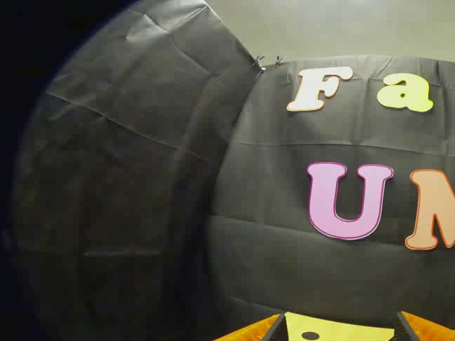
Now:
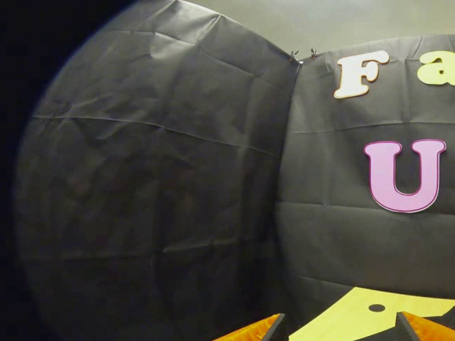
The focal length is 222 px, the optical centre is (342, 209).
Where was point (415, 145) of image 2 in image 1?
[361, 170]
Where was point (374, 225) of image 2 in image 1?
[309, 249]
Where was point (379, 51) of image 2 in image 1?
[344, 66]
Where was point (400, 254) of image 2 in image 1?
[333, 281]
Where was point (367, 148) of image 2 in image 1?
[311, 168]
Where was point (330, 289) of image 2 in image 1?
[261, 313]
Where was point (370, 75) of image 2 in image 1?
[329, 91]
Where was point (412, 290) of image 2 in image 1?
[348, 318]
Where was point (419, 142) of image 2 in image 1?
[366, 166]
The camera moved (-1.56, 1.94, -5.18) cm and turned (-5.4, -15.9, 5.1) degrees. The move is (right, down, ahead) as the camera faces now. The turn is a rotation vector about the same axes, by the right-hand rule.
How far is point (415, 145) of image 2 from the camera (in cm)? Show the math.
Match in image 1: (361, 170)
Lens distortion: too large to triangulate
Depth by eye ≈ 76.7 cm
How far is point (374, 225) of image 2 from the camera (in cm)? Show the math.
Match in image 1: (309, 249)
Lens distortion: too large to triangulate
Depth by eye ≈ 82.7 cm
